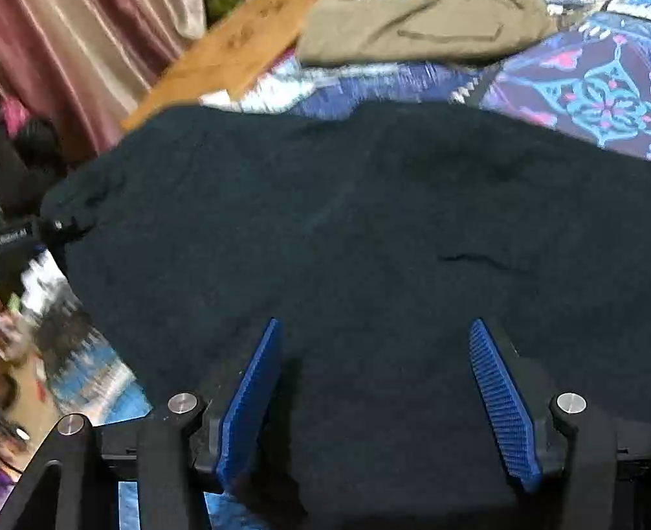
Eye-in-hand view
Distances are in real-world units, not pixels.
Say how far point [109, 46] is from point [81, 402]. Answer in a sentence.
It comes to 1559 millimetres.
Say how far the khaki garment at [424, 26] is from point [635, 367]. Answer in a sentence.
It comes to 417 millimetres.
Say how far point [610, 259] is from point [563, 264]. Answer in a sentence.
It comes to 20 millimetres.
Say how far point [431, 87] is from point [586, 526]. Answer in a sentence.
It comes to 375 millimetres.
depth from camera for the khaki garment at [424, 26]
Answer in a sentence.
It's roughly 383 millimetres from the lens.
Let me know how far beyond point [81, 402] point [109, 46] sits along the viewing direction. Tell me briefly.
Estimated 1023 millimetres.
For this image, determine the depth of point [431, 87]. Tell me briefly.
Approximately 347 millimetres.
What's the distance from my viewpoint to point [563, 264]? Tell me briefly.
Approximately 133 millimetres.
